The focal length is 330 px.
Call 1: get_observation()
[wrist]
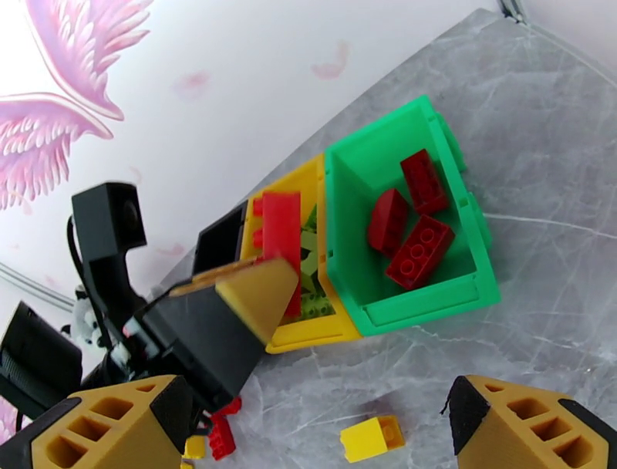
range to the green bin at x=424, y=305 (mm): 230
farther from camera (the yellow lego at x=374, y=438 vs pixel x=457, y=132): pixel x=457, y=132
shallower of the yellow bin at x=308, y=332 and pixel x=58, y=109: yellow bin at x=308, y=332
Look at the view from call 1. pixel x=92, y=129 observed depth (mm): 410
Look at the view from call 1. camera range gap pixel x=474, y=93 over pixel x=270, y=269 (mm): 168
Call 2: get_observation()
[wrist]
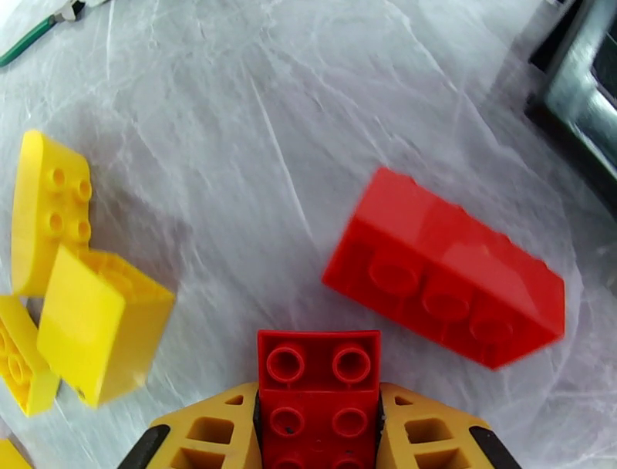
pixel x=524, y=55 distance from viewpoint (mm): 109
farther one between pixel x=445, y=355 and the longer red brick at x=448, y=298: pixel x=445, y=355
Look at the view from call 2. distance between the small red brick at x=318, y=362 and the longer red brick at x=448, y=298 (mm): 36
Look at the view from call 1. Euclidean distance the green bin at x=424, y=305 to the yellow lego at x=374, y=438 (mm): 113
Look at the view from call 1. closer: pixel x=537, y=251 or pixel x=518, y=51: pixel x=537, y=251
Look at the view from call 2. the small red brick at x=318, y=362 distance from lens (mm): 78
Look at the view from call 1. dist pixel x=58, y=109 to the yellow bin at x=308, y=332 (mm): 513
